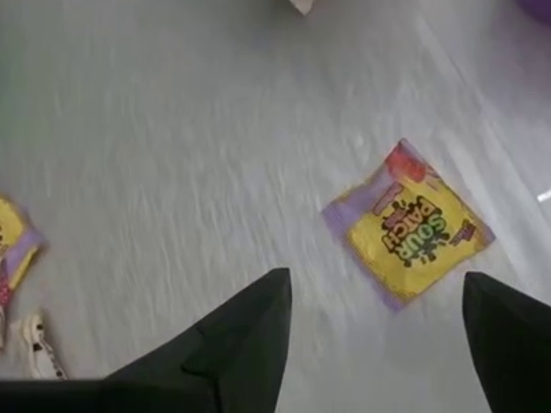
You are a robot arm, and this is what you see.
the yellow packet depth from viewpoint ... 26.8 centimeters
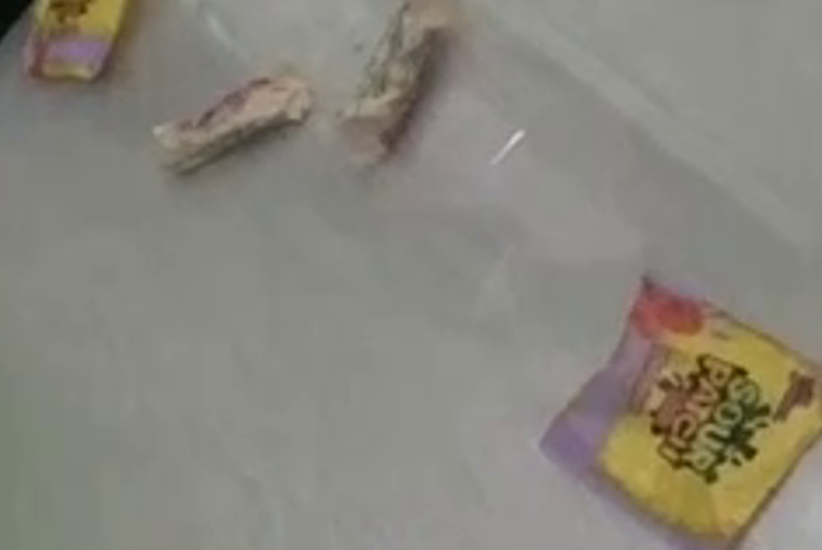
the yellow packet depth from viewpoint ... 37.7 centimeters
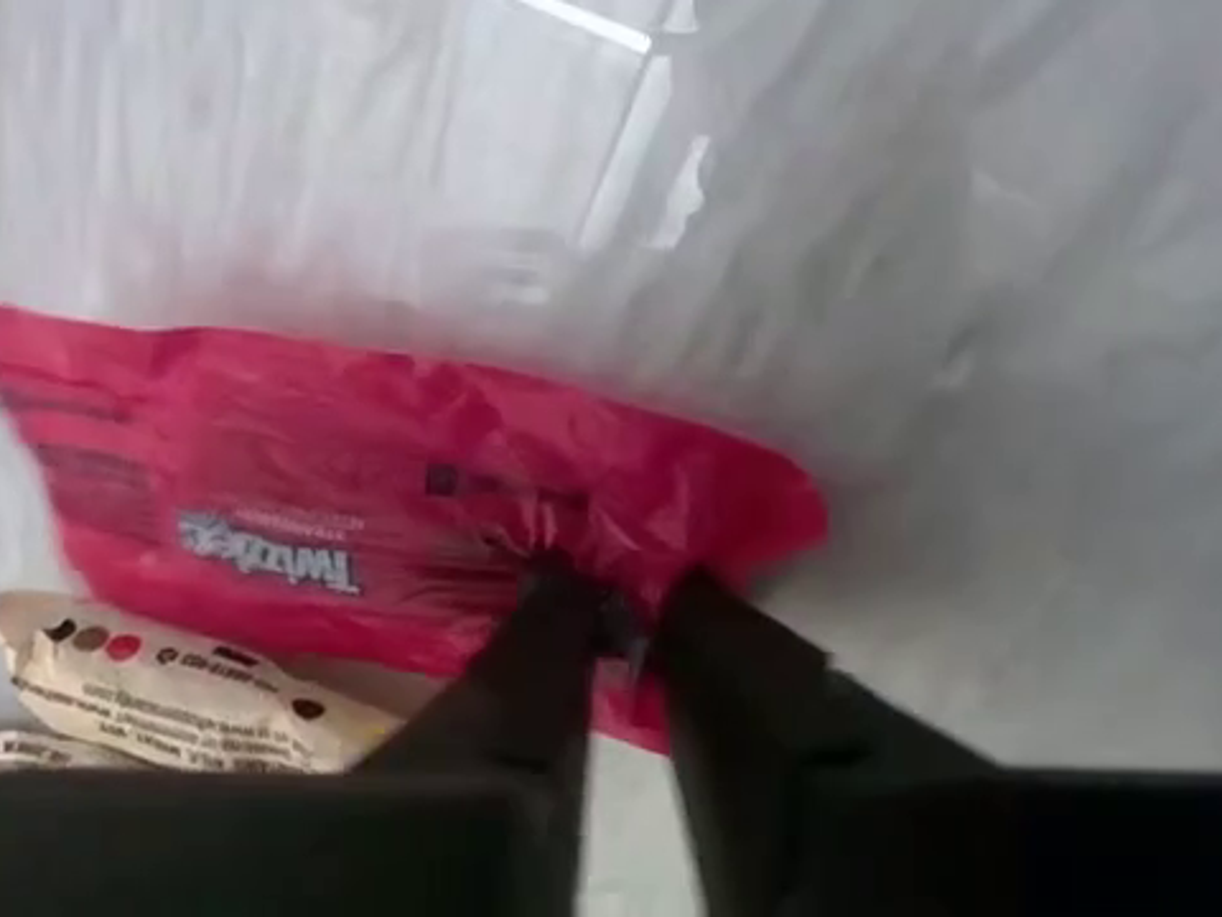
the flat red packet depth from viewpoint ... 9.4 centimeters
